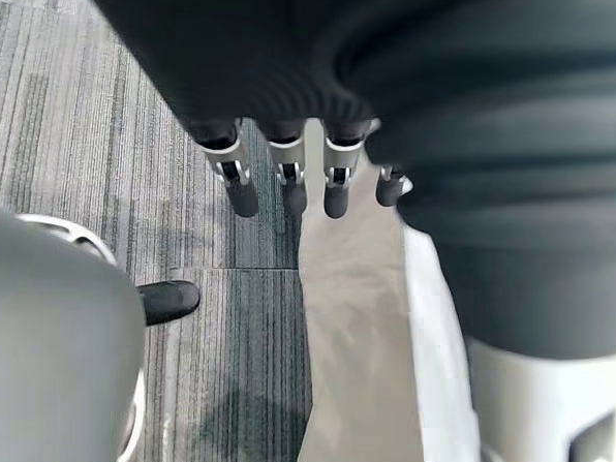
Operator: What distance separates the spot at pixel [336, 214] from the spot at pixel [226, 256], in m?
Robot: 0.410 metres
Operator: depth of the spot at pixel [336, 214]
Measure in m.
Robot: 0.187 metres
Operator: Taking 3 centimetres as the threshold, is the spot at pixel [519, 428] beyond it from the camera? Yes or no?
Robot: Yes
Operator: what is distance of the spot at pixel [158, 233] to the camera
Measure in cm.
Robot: 53.2 centimetres
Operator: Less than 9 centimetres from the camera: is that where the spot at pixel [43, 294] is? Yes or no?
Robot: No
